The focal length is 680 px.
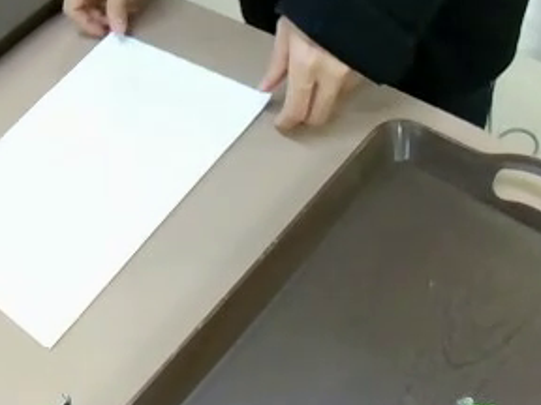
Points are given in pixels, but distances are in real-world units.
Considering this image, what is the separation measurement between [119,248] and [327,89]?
214mm

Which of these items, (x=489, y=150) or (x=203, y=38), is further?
(x=203, y=38)

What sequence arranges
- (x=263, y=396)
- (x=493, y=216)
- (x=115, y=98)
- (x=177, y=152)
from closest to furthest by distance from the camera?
(x=263, y=396)
(x=493, y=216)
(x=177, y=152)
(x=115, y=98)

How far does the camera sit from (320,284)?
492 mm

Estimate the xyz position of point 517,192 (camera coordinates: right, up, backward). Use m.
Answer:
(0.193, 0.009, -0.508)

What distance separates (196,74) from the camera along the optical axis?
2.123 ft

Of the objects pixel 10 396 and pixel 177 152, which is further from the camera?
pixel 177 152

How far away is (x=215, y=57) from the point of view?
657mm

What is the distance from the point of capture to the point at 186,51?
66.8 centimetres

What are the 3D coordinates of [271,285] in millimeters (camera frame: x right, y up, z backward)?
(1, -60, -490)

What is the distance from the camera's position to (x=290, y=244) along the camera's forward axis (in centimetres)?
49.6

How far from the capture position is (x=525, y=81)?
5.898ft

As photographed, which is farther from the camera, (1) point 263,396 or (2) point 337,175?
(2) point 337,175

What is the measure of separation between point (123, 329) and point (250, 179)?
16.3 centimetres

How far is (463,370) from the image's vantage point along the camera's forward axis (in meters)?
0.440

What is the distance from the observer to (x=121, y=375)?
0.476 metres

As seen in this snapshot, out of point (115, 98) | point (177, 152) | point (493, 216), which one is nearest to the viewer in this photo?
point (493, 216)

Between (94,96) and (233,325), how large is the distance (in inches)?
11.81

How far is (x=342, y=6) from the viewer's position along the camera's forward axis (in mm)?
508

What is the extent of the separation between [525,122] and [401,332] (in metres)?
1.408

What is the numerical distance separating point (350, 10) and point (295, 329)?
0.801ft

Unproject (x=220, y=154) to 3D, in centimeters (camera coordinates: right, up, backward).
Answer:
(-4.3, 4.1, -58.3)

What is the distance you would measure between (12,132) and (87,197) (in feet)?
0.438
